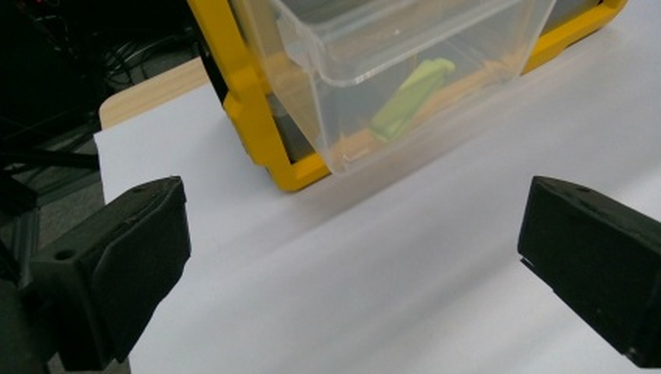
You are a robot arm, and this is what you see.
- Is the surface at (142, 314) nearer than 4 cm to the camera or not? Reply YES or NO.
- NO
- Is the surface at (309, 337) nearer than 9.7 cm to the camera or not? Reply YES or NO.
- NO
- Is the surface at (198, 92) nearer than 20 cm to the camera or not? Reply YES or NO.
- NO
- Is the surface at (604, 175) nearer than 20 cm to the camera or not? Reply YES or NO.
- NO
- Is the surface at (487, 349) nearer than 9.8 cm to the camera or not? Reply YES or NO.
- NO
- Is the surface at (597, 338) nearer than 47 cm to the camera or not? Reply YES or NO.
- YES
